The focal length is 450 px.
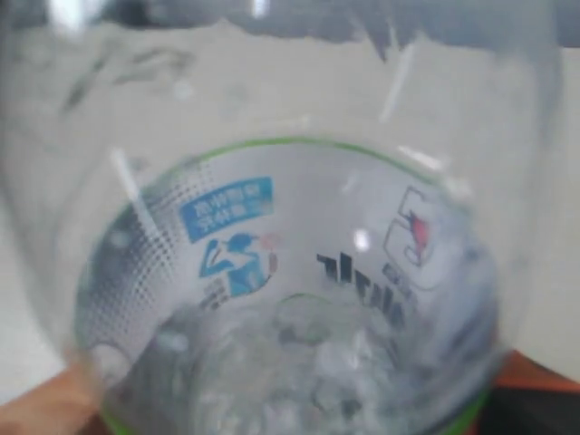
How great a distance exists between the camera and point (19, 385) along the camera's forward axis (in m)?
0.35

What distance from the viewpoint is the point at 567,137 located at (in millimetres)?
385

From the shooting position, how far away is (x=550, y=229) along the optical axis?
0.34m
